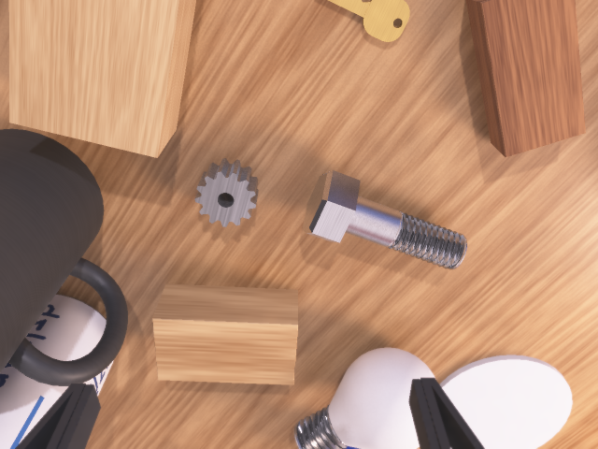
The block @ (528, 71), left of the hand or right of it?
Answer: right
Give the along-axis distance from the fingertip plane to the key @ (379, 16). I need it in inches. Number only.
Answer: 5.7
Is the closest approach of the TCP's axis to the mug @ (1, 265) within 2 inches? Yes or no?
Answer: No.
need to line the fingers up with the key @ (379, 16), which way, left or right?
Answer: right
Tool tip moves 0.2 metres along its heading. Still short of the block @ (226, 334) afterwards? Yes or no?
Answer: No.
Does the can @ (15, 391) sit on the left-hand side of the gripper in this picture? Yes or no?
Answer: Yes.
